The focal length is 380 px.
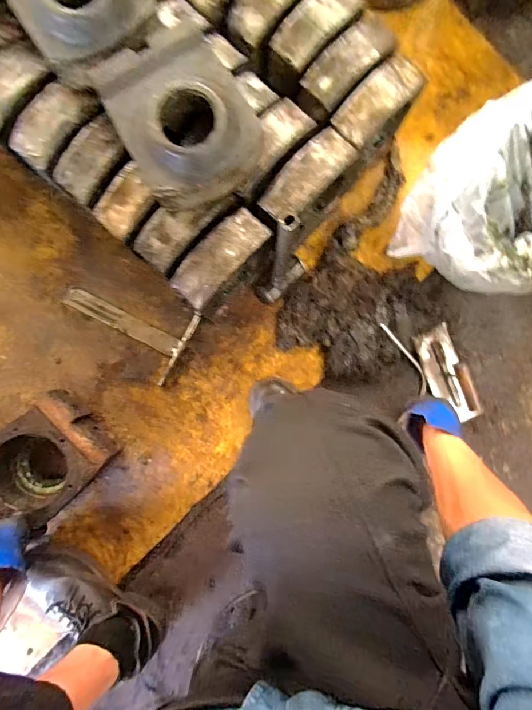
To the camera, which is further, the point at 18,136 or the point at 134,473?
the point at 134,473

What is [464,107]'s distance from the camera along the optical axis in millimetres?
764

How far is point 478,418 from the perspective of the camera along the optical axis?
0.752 meters

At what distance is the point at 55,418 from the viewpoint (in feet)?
2.028

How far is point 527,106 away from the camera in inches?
21.84

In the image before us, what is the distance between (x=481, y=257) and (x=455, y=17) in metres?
0.591

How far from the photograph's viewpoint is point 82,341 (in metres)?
0.714

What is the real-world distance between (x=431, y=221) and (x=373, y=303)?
0.174 metres

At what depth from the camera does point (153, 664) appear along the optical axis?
2.341ft

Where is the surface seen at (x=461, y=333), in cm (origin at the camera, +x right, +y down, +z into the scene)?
(39.4, -4.3, 74.8)

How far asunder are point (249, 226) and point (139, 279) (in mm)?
274

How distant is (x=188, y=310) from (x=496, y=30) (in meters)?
0.932

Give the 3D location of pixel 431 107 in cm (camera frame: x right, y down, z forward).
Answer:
(34.6, -51.6, 77.3)

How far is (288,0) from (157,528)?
90.0 cm

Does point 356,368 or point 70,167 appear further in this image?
point 356,368

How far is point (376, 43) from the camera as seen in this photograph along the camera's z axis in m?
0.552

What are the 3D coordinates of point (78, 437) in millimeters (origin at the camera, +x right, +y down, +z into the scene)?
(-305, 135, 617)

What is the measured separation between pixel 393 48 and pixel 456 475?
0.627 meters

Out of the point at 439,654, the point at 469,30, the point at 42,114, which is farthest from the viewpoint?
the point at 469,30

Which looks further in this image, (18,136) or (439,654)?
(18,136)

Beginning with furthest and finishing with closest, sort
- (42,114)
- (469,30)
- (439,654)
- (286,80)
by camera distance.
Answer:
(469,30) > (286,80) > (42,114) > (439,654)

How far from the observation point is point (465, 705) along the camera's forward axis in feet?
0.830

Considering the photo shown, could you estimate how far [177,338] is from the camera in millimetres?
709
